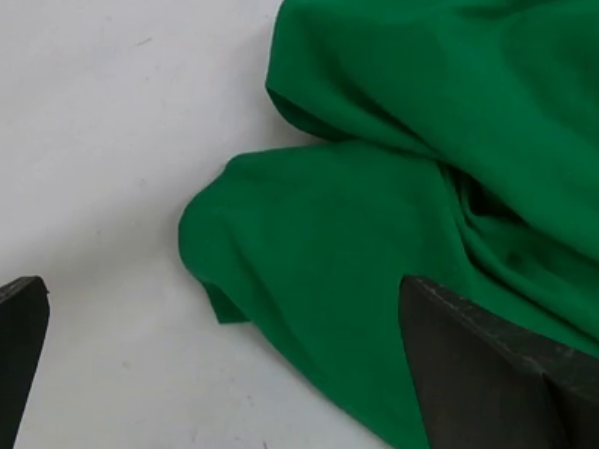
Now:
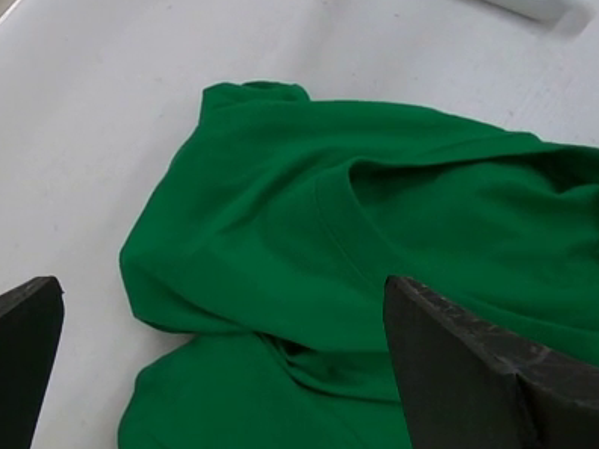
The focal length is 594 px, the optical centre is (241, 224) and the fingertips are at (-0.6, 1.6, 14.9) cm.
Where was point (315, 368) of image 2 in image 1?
[498, 243]
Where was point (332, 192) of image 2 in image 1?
out of view
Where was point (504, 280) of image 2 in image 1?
out of view
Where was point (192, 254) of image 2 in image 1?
[397, 25]
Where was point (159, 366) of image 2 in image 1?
[270, 157]
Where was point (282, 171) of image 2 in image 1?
out of view
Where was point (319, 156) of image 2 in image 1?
out of view
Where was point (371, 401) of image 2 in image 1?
[556, 318]
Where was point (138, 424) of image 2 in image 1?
[216, 208]
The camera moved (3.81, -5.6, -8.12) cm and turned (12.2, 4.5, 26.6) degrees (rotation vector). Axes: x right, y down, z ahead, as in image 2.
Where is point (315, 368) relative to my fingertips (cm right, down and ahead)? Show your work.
Same point in image 1: (498, 243)
Lens distortion: small
Without the rotation = (498, 243) rotated by (-12.2, -4.5, -26.6) degrees = (458, 259)
Parallax in x = 458 − 315 = 143 px
Pixels from centre = 458 − 241 = 217 px
Depth = (focal length × move right − pixels from centre × move ahead) ÷ parallax = (594 × 3.81 − 217 × (-8.12)) ÷ 143 = (2263.14 − (-1762.04)) ÷ 143 = 4025.18 ÷ 143 = 28.1 cm
Right of the camera = (x − centre x) × depth ÷ focal length = (315 − 241) × 28.1 ÷ 594 = 3.5 cm
Down from the camera = (y − centre y) × depth ÷ focal length = (368 − 224) × 28.1 ÷ 594 = 6.8 cm
Offset = (right, down, depth) − fingertips = (3.5, 6.8, 28.1) − (-0.6, 1.6, 14.9) = (4.1, 5.2, 13.2) cm
Between the fingers? no
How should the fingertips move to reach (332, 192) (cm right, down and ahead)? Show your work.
Same point in image 1: out of view, so can't triangulate
Estimated depth ≈ 28.5 cm
Right of the camera = (x − centre x) × depth ÷ focal length = (332 − 241) × 28.5 ÷ 594 = 4.4 cm
Down from the camera = (y − centre y) × depth ÷ focal length = (192 − 224) × 28.5 ÷ 594 = -1.5 cm
Offset = (right, down, depth) − fingertips = (4.4, -1.5, 28.5) − (-0.6, 1.6, 14.9) = (5.0, -3.1, 13.6) cm
Between the fingers? no
